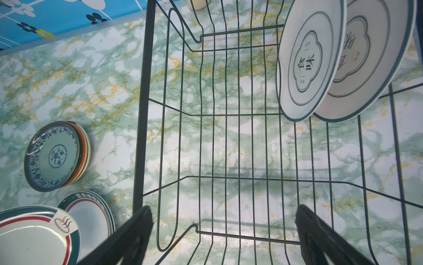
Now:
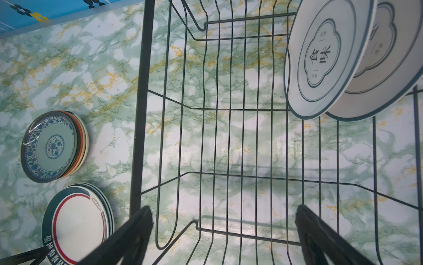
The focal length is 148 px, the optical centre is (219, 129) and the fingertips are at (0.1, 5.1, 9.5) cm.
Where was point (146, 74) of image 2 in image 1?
[147, 83]
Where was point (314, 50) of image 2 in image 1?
[301, 58]
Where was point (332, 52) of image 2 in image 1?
[316, 60]
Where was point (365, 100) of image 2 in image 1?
[349, 102]
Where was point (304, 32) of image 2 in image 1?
[291, 42]
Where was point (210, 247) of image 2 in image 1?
[210, 249]
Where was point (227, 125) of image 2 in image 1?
[224, 129]
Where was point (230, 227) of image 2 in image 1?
[229, 229]
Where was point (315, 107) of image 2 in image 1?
[303, 110]
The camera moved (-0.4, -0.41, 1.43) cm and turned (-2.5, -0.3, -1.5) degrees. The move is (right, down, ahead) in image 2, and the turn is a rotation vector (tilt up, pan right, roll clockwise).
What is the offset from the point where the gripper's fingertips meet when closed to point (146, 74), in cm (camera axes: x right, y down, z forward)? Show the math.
Same point in image 1: (147, 83)
Lens distortion: small
Without the rotation = (147, 83) rotated by (2.5, 0.3, 1.5) degrees = (148, 74)
Parallax in x = 148 - 146 = 2 px, too small to triangulate
Estimated depth ≈ 17.9 cm
Right of the camera ≈ -8.9 cm
Down from the camera ≈ -6.3 cm
From the fingertips = (right, down, depth) - fingertips = (-8.9, -6.3, 17.9) - (0.1, 5.1, 9.5) = (-9.0, -11.4, 8.4) cm
Would the fingertips close on that exact spot? no
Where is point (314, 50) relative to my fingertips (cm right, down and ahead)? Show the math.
Same point in image 1: (301, 58)
Lens distortion: small
Without the rotation = (301, 58) rotated by (2.5, 0.3, 1.5) degrees = (306, 52)
Parallax in x = 306 - 314 = -8 px, too small to triangulate
Estimated depth ≈ 20.5 cm
Right of the camera ≈ 13.1 cm
Down from the camera ≈ -10.3 cm
From the fingertips = (right, down, depth) - fingertips = (13.1, -10.3, 20.5) - (0.1, 5.1, 9.5) = (13.0, -15.4, 11.0) cm
Would the fingertips close on that exact spot? no
